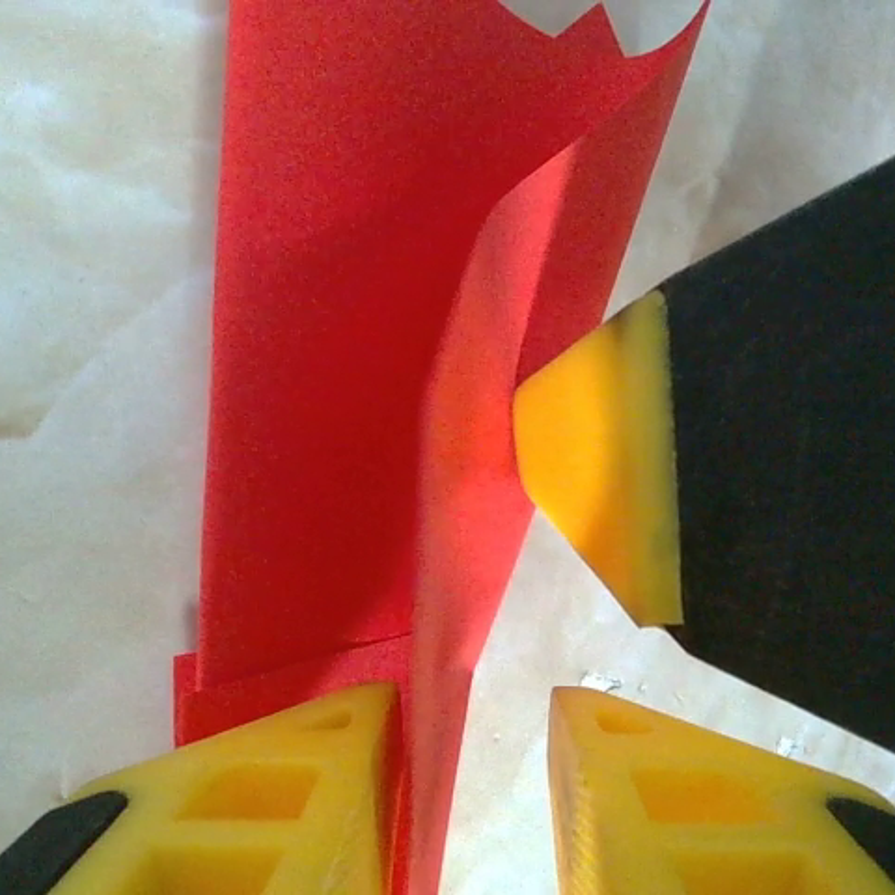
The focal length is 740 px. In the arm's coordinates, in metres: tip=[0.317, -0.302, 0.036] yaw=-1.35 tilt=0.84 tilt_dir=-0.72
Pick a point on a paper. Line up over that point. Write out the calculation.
Paper: at (336, 336)
Spot straight below the gripper: (390, 686)
Error right in the image ≈ -0.010 m
Error up in the image ≈ 0.050 m
Image right, in the arm's axes = (cos(yaw), sin(yaw)) = (cos(-1.35), sin(-1.35)) = (0.219, -0.976)
Image up, in the arm's axes = (-sin(yaw), cos(yaw)) = (0.976, 0.219)
Move = error right × image right + error up × image up = -0.010 × (0.219, -0.976) + 0.050 × (0.976, 0.219) = (0.047, 0.021) m
New position = tip + move = (0.317, -0.302) + (0.047, 0.021) = (0.364, -0.281) m
Distance to move = √(0.047² + 0.021²) = 0.051 m
Lined up before moving (within 0.02 m)? 0.051 ≥ 0.02, so no
